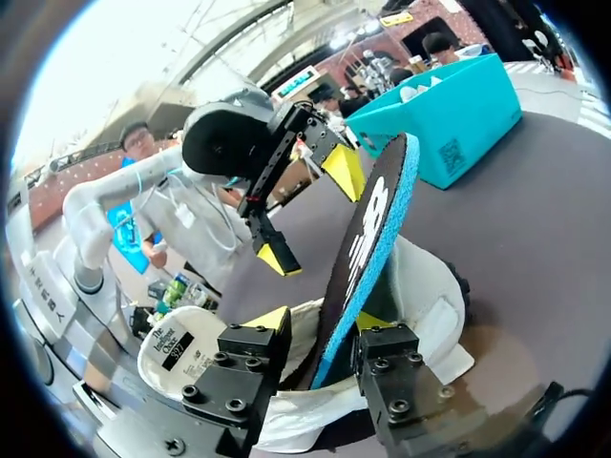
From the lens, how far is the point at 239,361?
0.207ft

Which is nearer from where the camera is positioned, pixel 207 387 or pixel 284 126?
pixel 207 387

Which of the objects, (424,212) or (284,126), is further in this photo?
(424,212)

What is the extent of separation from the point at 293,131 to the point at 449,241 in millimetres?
201

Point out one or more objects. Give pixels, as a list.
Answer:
- insole (368, 230)

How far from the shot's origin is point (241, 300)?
478 mm

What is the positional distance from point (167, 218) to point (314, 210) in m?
0.754

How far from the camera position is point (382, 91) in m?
3.575

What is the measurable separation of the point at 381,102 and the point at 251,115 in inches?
19.92

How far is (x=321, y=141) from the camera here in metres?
0.139

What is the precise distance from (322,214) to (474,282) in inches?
16.05

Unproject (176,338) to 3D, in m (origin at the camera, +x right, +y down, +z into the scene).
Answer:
(-0.101, 0.073, 0.101)

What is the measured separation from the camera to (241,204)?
214mm

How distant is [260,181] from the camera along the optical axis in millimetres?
194

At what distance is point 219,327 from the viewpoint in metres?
0.123

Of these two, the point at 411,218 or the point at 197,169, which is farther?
the point at 411,218

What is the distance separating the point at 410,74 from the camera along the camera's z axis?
2.410 metres

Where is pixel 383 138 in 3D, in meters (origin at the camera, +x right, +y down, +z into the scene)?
(0.125, -0.187, 0.347)
